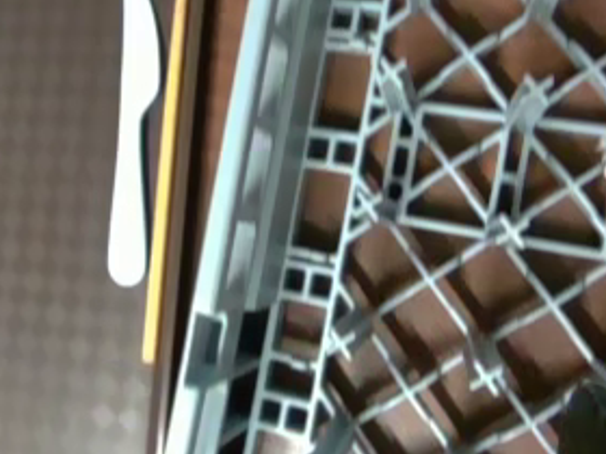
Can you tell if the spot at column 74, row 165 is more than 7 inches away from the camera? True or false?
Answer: true
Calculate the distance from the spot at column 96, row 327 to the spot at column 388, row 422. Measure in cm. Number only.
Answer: 16.5
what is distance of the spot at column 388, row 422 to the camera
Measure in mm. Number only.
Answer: 357
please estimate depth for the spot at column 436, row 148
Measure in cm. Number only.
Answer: 33.9
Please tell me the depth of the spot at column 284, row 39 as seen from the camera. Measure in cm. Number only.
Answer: 30.3
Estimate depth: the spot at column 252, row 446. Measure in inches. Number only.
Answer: 14.1
